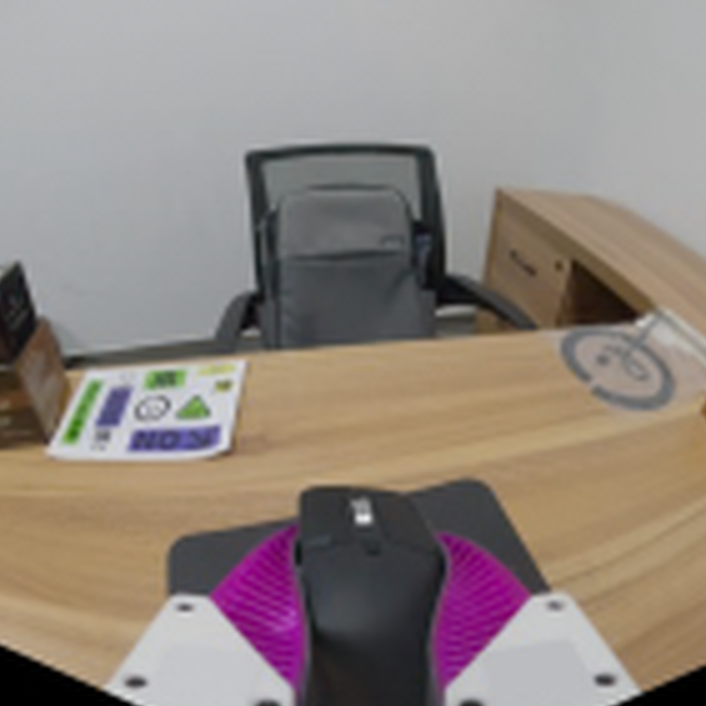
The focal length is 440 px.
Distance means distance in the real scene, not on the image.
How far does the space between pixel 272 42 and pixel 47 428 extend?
1.352 m

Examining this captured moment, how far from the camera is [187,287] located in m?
1.599

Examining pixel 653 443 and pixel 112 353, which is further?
pixel 112 353

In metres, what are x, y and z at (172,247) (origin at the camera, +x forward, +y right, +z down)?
(1.498, -0.670, -0.392)

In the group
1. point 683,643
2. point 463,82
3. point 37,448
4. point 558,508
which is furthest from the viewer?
point 463,82

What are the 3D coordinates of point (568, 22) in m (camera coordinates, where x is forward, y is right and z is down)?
(1.161, 0.808, -1.306)

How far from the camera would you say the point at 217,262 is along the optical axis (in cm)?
156.8

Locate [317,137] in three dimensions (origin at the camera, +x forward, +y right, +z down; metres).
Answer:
(1.371, -0.127, -0.737)

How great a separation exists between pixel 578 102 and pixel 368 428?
163.3 cm

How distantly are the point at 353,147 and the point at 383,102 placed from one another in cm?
58.6

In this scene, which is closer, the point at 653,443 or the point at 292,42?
the point at 653,443

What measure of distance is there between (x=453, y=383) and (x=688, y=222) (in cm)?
107.6

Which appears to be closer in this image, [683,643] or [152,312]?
[683,643]

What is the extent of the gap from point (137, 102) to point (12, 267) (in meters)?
1.228

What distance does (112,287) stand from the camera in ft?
5.013

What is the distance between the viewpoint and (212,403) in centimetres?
41.2

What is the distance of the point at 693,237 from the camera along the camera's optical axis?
3.065ft

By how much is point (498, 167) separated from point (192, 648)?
1734 mm

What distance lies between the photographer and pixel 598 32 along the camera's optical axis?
1059mm

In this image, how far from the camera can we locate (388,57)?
123.3cm

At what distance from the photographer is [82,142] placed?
1191 millimetres

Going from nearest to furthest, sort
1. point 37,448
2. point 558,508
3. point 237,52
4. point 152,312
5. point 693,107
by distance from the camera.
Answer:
1. point 558,508
2. point 37,448
3. point 693,107
4. point 237,52
5. point 152,312

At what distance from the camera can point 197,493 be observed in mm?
326
